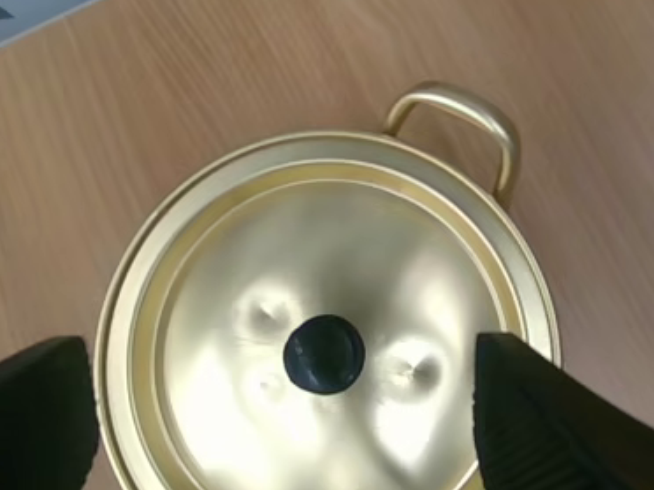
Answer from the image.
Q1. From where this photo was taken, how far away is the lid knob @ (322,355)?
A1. 230 millimeters

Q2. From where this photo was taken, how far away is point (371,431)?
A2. 251 millimeters

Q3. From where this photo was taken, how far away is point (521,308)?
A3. 248 millimeters

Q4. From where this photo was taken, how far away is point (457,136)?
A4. 329 millimeters

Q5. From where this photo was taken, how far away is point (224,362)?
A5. 265 millimeters

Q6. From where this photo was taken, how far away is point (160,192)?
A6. 348 millimeters

